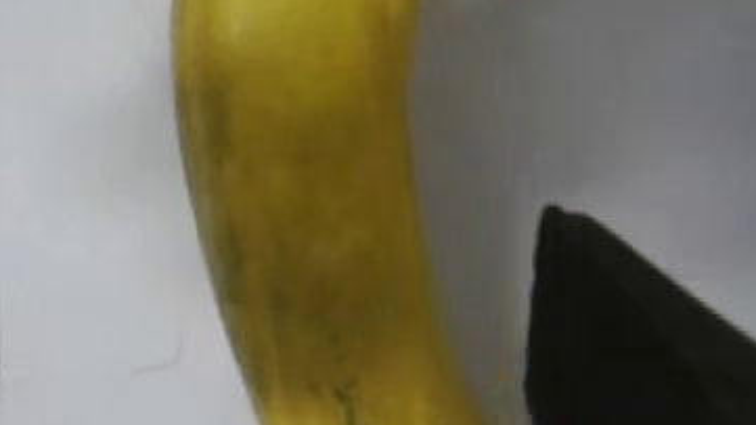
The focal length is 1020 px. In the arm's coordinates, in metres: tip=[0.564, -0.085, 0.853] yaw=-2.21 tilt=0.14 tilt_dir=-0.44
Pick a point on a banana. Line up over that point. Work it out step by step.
Banana: at (304, 93)
Where the gripper would land: (259, 236)
Error right in the image ≈ 0.006 m
Error up in the image ≈ 0.021 m
Image right, in the arm's axes = (cos(yaw), sin(yaw)) = (cos(-2.21), sin(-2.21)) = (-0.597, -0.803)
Image up, in the arm's axes = (-sin(yaw), cos(yaw)) = (0.803, -0.597)
Move = error right × image right + error up × image up = 0.006 × (-0.597, -0.803) + 0.021 × (0.803, -0.597) = (0.013, -0.017) m
Target = tip + move = (0.564, -0.085) + (0.013, -0.017) = (0.577, -0.102) m
Distance to move = √(0.013² + (-0.017)²) = 0.021 m
Lined up before the move (within 0.02 m)? 0.021 ≥ 0.02, so no
